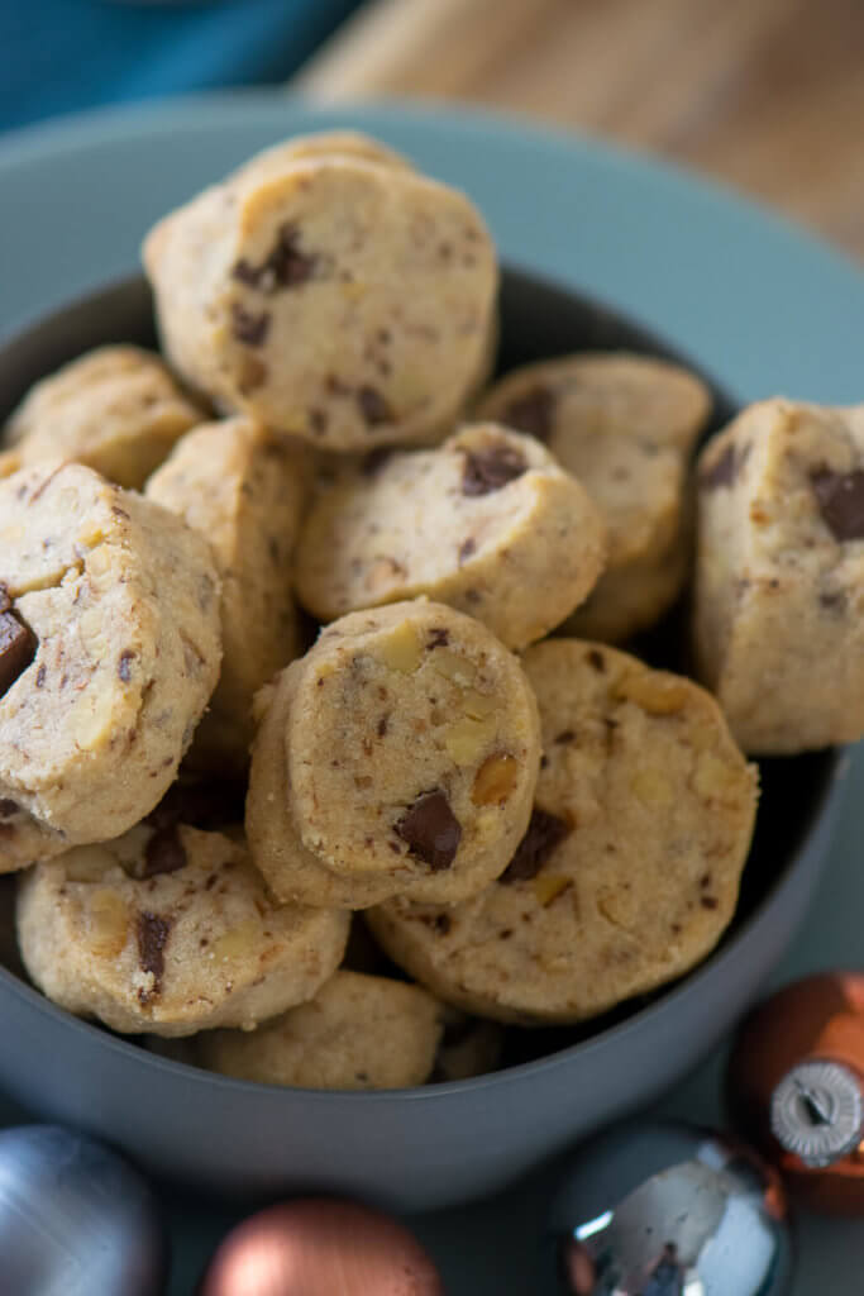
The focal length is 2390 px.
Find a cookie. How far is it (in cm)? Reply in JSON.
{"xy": [595, 853], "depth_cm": 24.7}
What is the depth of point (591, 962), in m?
0.24
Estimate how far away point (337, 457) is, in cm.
26.4
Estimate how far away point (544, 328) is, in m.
0.29
